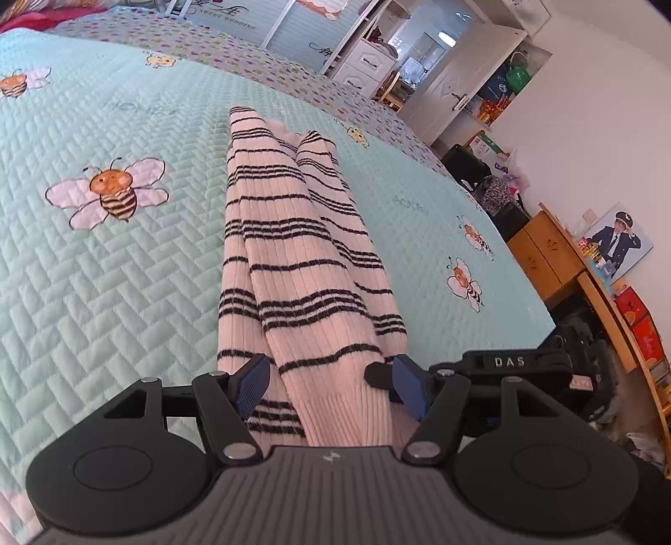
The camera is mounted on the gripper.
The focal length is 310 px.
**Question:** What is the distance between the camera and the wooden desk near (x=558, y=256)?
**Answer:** 49 in.

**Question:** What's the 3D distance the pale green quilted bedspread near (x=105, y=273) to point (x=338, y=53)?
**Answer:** I get 97 in.

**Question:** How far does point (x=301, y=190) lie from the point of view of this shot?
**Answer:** Estimated at 13 in.

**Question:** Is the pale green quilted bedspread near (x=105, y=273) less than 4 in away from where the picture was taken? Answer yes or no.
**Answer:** no

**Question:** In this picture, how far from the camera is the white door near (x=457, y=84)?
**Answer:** That's 90 in.

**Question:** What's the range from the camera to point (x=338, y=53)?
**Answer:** Roughly 75 in from the viewpoint.

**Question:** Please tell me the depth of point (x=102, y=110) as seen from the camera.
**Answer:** I'd estimate 12 in.

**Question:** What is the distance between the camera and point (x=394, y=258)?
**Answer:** 18 in from the camera.

